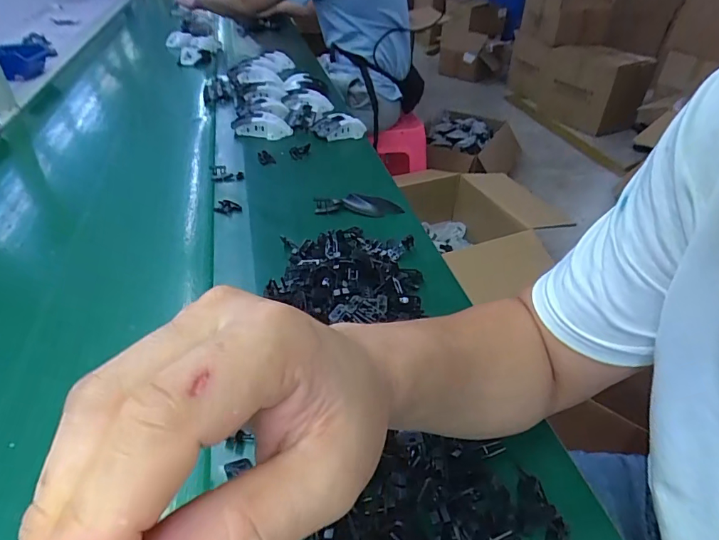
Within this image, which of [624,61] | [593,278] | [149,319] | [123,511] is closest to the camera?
[123,511]

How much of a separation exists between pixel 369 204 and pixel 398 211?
46 mm

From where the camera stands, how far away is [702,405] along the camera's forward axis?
29.2 centimetres

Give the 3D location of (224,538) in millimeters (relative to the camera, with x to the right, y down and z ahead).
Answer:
(-35, 69, 118)

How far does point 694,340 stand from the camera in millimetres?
281

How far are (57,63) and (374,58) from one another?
816mm

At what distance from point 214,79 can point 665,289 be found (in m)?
0.965

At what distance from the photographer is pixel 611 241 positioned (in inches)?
12.18

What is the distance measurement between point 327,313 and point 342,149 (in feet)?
1.631

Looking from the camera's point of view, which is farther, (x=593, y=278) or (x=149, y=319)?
(x=149, y=319)

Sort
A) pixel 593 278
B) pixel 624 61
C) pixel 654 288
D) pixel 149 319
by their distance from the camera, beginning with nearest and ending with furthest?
1. pixel 654 288
2. pixel 593 278
3. pixel 149 319
4. pixel 624 61

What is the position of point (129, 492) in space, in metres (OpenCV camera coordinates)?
(-0.051, 0.049, 0.101)

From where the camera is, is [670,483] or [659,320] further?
[670,483]

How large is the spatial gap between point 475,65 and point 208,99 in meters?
2.125

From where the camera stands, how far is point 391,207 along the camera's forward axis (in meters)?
0.682

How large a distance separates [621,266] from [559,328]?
0.209 feet

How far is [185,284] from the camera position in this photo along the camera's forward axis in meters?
0.533

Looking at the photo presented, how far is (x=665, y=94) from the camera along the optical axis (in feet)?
5.688

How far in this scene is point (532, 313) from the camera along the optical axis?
0.363 meters

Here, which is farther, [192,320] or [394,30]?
[394,30]

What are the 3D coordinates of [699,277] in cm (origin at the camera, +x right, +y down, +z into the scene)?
(19.7, 0.4, 26.3)

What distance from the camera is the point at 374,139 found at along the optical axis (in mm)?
1466

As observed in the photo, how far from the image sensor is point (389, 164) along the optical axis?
1.610 m
